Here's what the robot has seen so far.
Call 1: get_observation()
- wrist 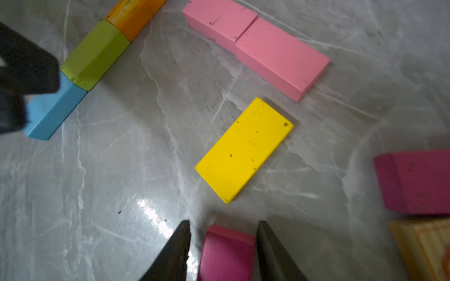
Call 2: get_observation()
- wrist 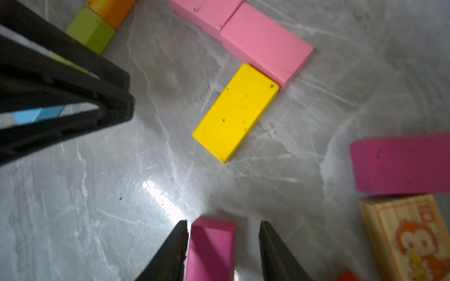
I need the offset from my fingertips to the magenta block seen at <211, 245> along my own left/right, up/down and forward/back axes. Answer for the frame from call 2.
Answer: Left: 0.3 inches, down: 0.4 inches, back: 0.1 inches
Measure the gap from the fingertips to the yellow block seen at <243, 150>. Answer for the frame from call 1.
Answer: 1.8 inches
